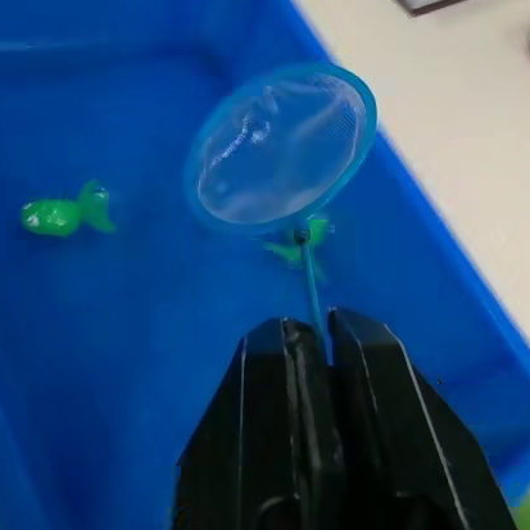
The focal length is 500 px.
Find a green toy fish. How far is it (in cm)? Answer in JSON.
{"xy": [49, 217], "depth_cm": 19.1}
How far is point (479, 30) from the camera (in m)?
0.44
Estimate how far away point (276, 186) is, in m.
0.18
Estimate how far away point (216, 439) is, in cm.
6.3
